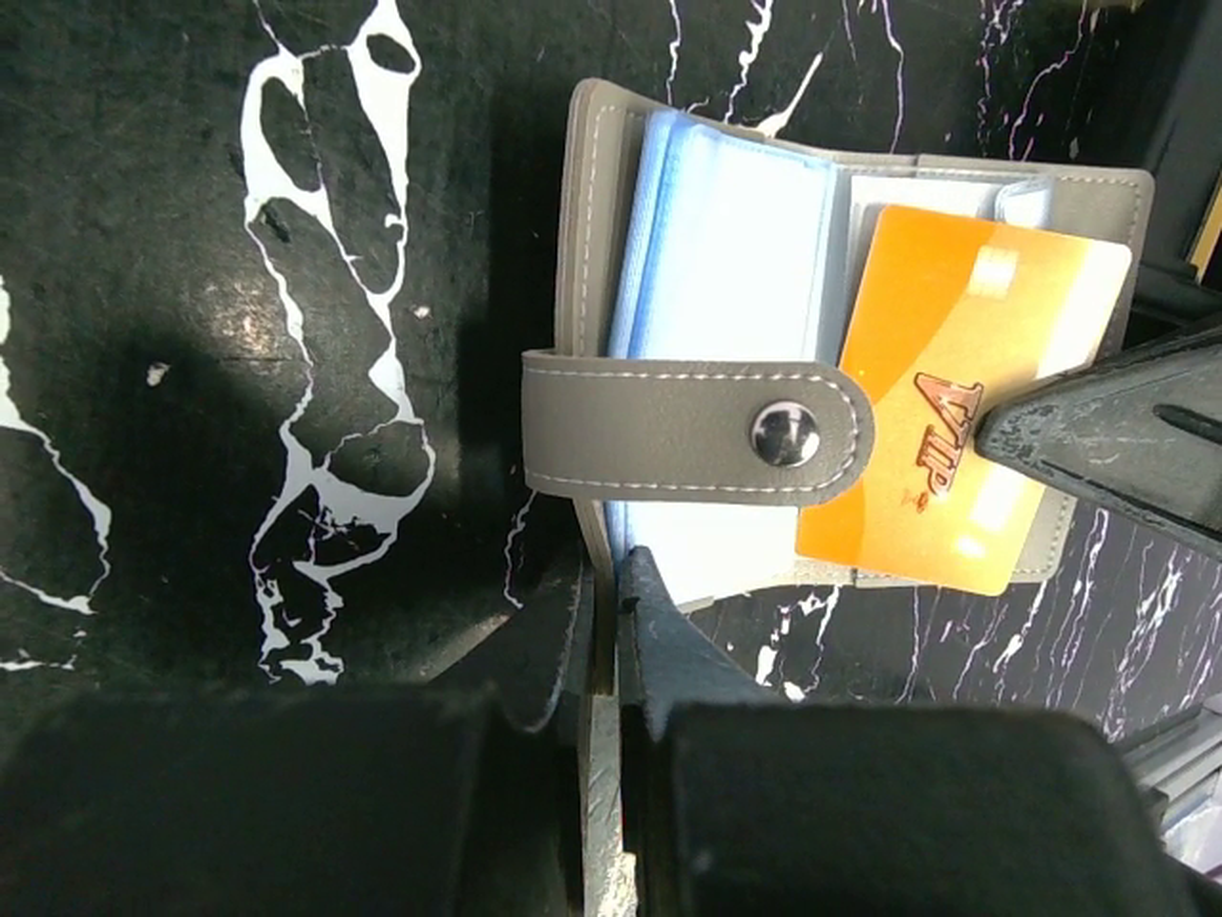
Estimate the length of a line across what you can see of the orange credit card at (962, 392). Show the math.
Physical span ≈ 8.2 cm
Edges: (914, 578), (1007, 226)
Span in the image = sqrt((1007 - 914)^2 + (578 - 226)^2) = 364 px
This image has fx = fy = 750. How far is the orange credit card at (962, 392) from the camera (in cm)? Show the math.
Distance = focal length * physical span / span in the image = 750 * 8.2 / 364 = 16.9 cm
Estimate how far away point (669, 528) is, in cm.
15.0
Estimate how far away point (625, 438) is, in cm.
11.1
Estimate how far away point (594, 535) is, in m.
0.129
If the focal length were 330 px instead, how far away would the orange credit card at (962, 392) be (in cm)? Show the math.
Distance = focal length * physical span / span in the image = 330 * 8.2 / 364 = 7.4 cm
